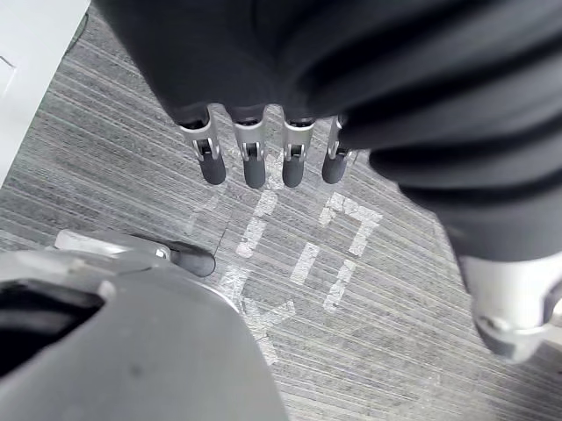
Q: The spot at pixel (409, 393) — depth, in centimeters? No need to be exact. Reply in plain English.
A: The spot at pixel (409, 393) lies at roughly 79 cm from the camera.
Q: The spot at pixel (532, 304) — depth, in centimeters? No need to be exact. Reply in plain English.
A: The camera sees the spot at pixel (532, 304) at a depth of 9 cm.
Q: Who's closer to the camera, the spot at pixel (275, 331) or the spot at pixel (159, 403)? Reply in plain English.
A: Comparing the spot at pixel (275, 331) and the spot at pixel (159, 403), the smaller distance from the camera belongs to the spot at pixel (159, 403).
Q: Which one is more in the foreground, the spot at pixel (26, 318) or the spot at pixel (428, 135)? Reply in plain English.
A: In the depth comparison of the spot at pixel (26, 318) and the spot at pixel (428, 135), the closer one is the spot at pixel (428, 135).
